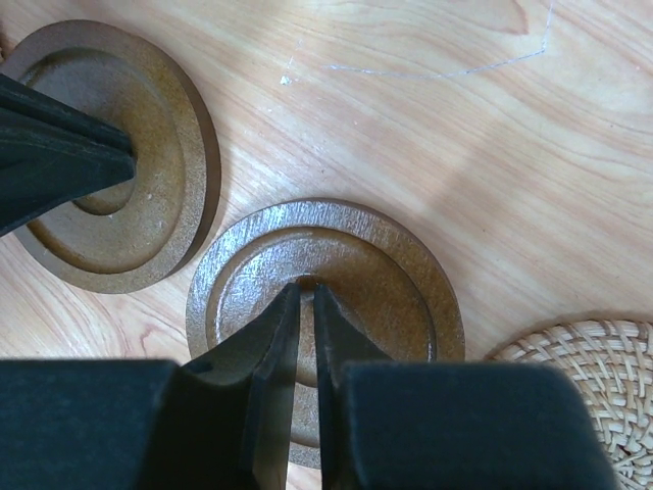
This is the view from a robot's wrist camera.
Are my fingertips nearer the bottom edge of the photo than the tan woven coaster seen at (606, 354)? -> no
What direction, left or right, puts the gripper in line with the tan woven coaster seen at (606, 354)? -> right
